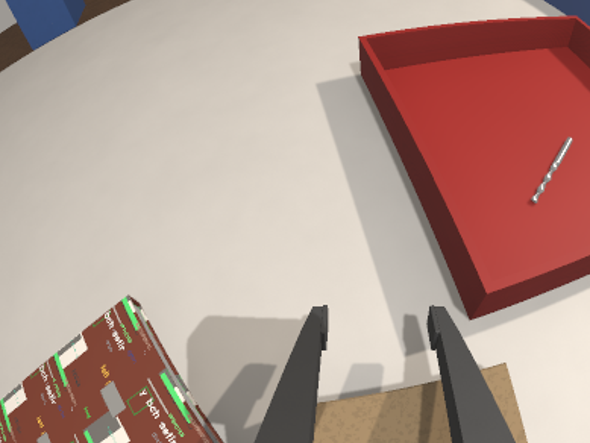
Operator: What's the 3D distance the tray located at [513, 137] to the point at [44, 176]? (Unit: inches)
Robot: ~14.8 inches
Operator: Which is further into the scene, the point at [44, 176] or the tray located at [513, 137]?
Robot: The point at [44, 176] lies farther out.
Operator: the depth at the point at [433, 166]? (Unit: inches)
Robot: It's about 7.1 inches away.
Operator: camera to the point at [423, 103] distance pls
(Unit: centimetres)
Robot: Roughly 25.2 centimetres.
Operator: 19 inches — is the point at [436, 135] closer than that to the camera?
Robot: yes
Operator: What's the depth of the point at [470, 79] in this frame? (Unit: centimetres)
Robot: The depth is 25.9 centimetres.
